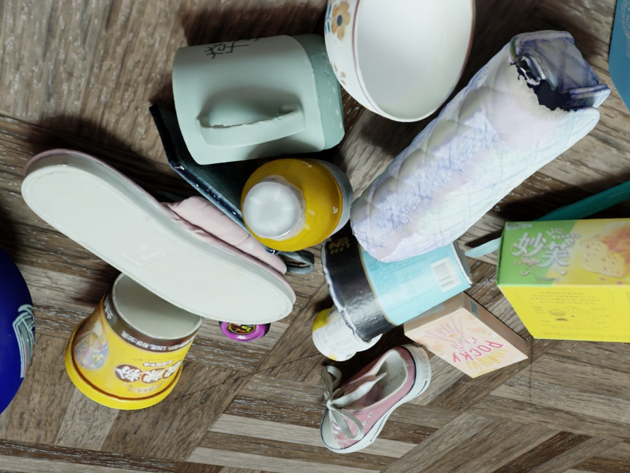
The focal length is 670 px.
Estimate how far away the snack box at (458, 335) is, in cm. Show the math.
Edge pixels: (403, 325), (528, 356)
True span across the view ≈ 15.7 cm
Apparent span = sqrt((528 - 403)^2 + (356 - 325)^2) = 129 px
Distance = focal length * true span / apparent span = 670 * 15.7 / 129 = 81.5 cm
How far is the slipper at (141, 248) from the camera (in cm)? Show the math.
Edge pixels: (28, 161), (279, 320)
True span across the view ≈ 26.9 cm
Apparent span = sqrt((279 - 28)^2 + (320 - 161)^2) = 297 px
Distance = focal length * true span / apparent span = 670 * 26.9 / 297 = 60.7 cm
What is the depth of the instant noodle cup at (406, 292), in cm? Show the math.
Edge pixels: (327, 282), (472, 282)
True span across the view ≈ 14.0 cm
Apparent span = 472 - 327 = 145 px
Distance = focal length * true span / apparent span = 670 * 14.0 / 145 = 64.7 cm
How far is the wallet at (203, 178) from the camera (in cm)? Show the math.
Edge pixels: (153, 104), (242, 226)
True span across the view ≈ 11.9 cm
Apparent span = sqrt((242 - 153)^2 + (226 - 104)^2) = 151 px
Distance = focal length * true span / apparent span = 670 * 11.9 / 151 = 52.8 cm
